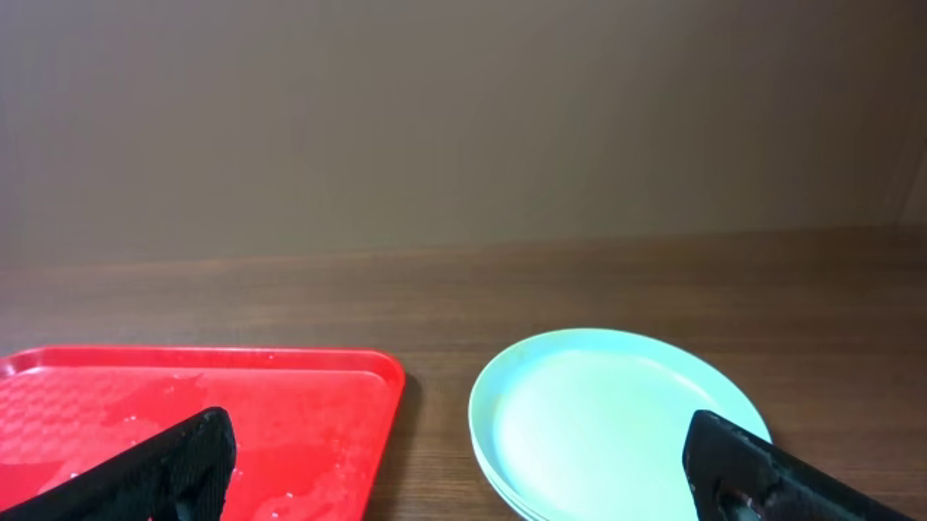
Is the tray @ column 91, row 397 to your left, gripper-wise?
Yes
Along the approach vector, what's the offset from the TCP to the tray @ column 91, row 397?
23.9 cm from the fingertips.
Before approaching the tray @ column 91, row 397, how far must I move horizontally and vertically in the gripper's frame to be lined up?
Shift 31.6 cm left and 20.2 cm down.
